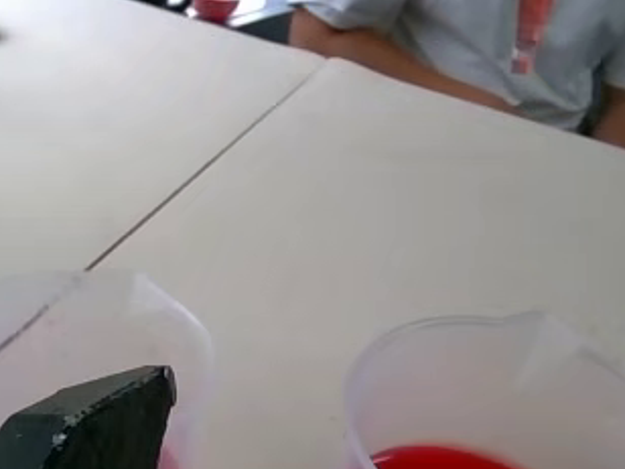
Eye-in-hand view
In this photo, of point (x=136, y=208) and point (x=443, y=31), the one closer to the camera is point (x=136, y=208).
The distance between the camera and point (x=623, y=382) comes out to 20.7 centimeters.
Point (x=272, y=118) has a depth from the camera of 57.6 centimeters.
Between point (x=595, y=82) and point (x=488, y=72), the distance is 18.1 centimeters.
The estimated depth of point (x=488, y=72) from the camera is 98.8 centimeters.
The distance from the camera to point (x=595, y=82) is 106.8 centimeters.
